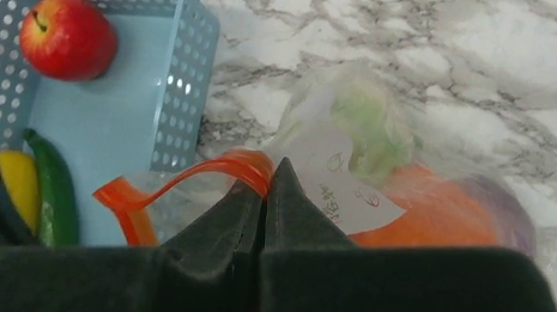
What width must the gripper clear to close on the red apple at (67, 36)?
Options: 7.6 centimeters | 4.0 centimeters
7.6 centimeters
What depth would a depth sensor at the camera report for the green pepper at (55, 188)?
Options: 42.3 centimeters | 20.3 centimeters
42.3 centimeters
